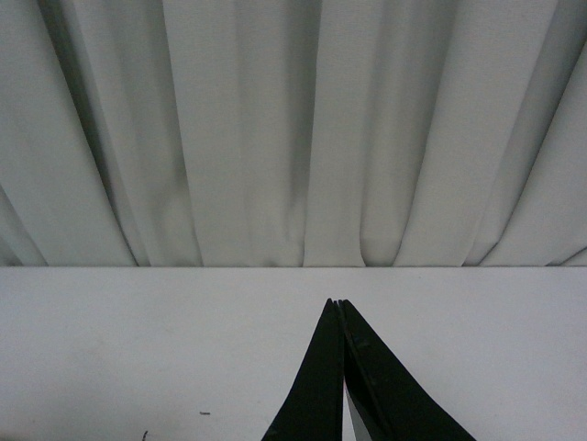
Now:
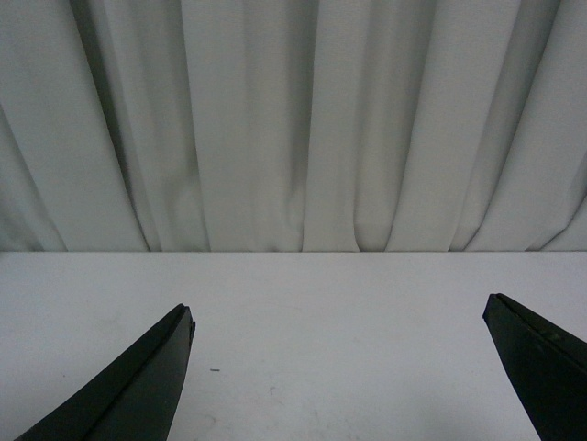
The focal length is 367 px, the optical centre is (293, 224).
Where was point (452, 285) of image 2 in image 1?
[468, 306]
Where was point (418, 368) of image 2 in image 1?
hidden
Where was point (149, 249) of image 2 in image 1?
[136, 263]
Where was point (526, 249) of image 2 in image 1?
[546, 264]
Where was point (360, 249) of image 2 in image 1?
[366, 264]
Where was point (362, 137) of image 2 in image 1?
[371, 145]
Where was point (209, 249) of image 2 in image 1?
[202, 264]
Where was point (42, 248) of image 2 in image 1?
[21, 263]
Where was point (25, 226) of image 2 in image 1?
out of view
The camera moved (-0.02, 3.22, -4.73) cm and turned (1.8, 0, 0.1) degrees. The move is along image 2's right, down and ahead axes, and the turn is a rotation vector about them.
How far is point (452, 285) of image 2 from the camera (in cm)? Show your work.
In image 1: (468, 306)
Lens distortion: small
Without the rotation = (468, 306) rotated by (-1.8, 0, -0.1) degrees = (469, 318)
Shift in y = 318 - 285 = 33 px
Pixels from centre = 318 - 224 = 94 px
Depth = (focal length * move down - pixels from centre * move ahead) / shift = (367 * 3.22 - 94 * (-4.73)) / 33 = (1181.74 - (-444.62)) / 33 = 1626.36 / 33 = 49.3 cm
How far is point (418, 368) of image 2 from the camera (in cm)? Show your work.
In image 1: hidden, so can't triangulate
Estimated depth ≈ 37.4 cm
